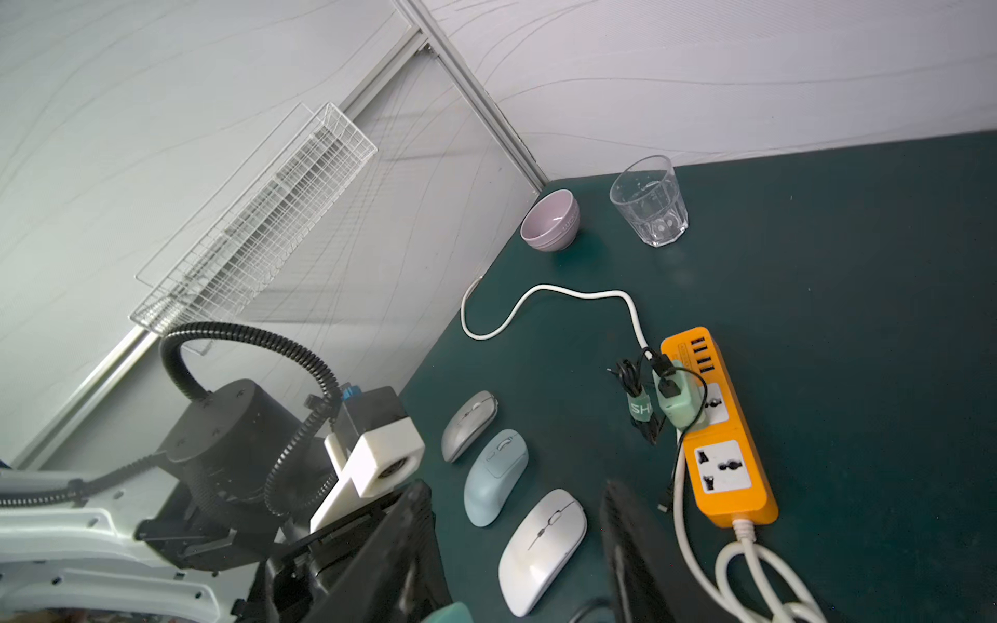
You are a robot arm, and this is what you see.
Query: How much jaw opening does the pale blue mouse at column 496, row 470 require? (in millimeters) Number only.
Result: 55
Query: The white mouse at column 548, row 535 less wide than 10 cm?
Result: yes
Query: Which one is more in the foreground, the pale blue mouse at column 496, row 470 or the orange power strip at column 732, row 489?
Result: orange power strip
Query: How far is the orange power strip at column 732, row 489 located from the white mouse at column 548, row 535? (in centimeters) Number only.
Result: 17.5
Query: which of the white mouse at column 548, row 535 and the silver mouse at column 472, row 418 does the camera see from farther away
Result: silver mouse
